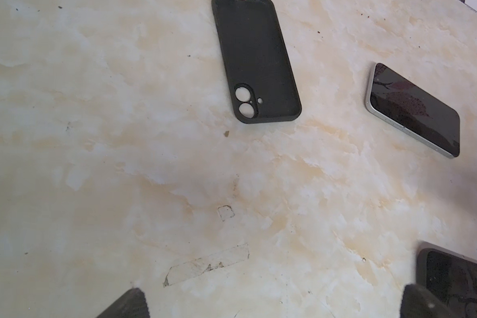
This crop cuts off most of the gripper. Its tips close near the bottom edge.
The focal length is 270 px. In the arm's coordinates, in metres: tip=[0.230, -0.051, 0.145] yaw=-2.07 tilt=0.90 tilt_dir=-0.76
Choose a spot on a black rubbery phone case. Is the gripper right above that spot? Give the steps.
Black rubbery phone case: pixel (253, 49)
Going straight down, the gripper lands at: (216, 287)
Offset right in the image ≈ 0.024 m
Offset up in the image ≈ 0.221 m
Image right, in the arm's axes = (cos(yaw), sin(yaw)) = (cos(-2.07), sin(-2.07)) = (-0.479, -0.878)
Image up, in the arm's axes = (-sin(yaw), cos(yaw)) = (0.878, -0.479)
Move = offset right × image right + offset up × image up = 0.024 × (-0.479, -0.878) + 0.221 × (0.878, -0.479) = (0.183, -0.127) m
Target = tip + move = (0.230, -0.051) + (0.183, -0.127) = (0.413, -0.178) m
Length of the move = √(0.183² + (-0.127)²) = 0.223 m
Lined up (within 0.02 m)? 0.223 ≥ 0.02, so no
